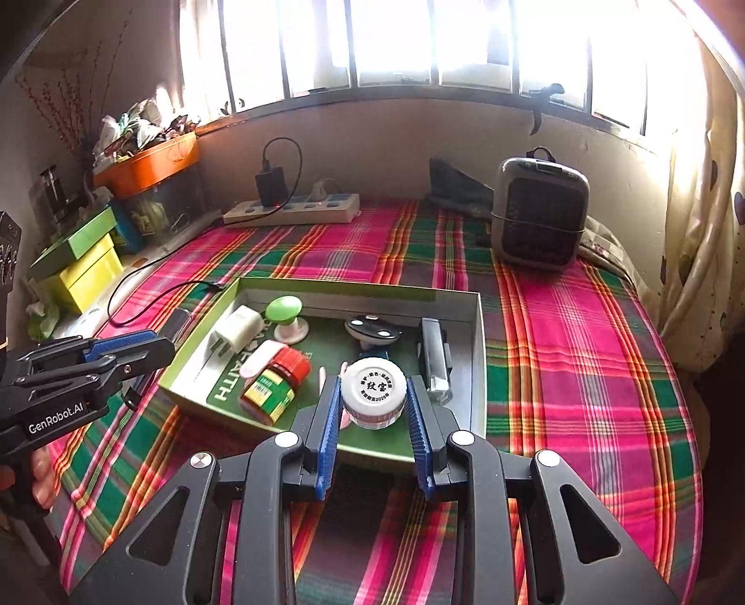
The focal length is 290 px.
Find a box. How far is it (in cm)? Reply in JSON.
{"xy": [359, 291], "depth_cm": 25.8}
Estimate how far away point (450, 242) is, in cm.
37.8
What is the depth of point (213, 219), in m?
0.557
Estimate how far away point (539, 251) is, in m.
0.294
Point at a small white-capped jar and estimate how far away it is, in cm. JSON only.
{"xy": [373, 389], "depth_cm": 10.9}
